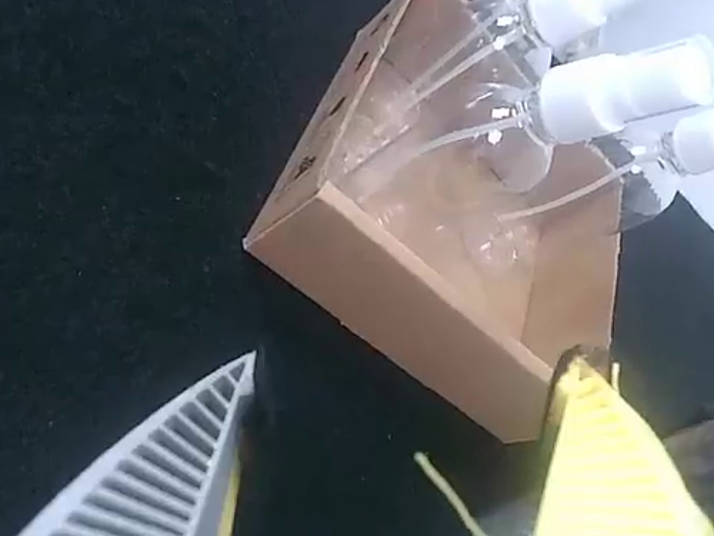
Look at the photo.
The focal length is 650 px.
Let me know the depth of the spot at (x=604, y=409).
12 cm.
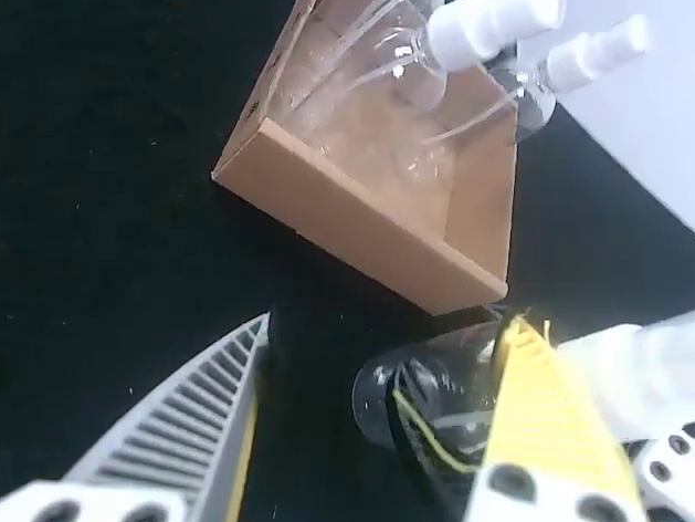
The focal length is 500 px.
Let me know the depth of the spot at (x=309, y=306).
25 cm.
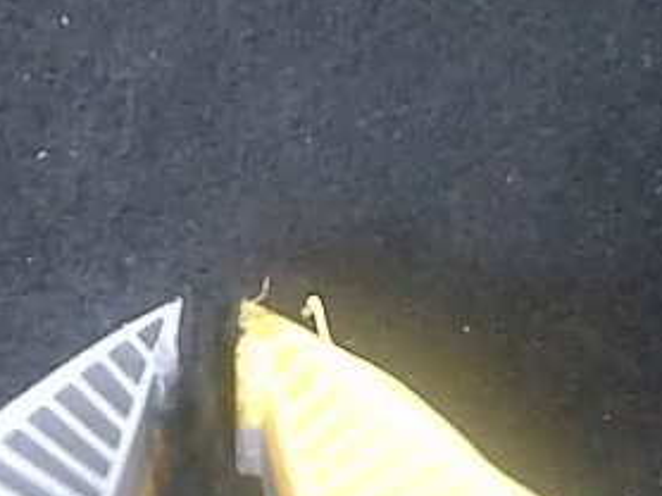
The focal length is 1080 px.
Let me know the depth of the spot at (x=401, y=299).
15 cm.
